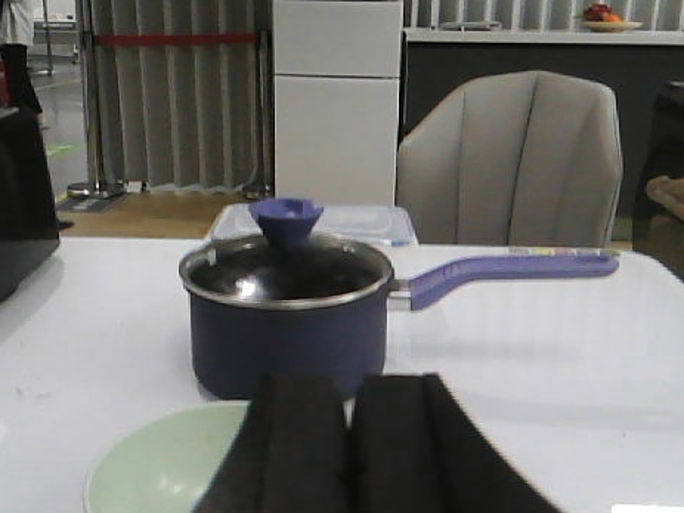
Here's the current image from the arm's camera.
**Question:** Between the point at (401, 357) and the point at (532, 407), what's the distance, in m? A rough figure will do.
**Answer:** 0.12

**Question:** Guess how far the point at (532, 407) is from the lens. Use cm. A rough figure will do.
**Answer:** 57

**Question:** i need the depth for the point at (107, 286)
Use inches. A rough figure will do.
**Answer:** 31

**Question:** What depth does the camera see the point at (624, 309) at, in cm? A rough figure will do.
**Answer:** 75

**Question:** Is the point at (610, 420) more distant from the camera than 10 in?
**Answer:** yes

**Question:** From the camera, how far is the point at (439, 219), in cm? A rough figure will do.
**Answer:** 163

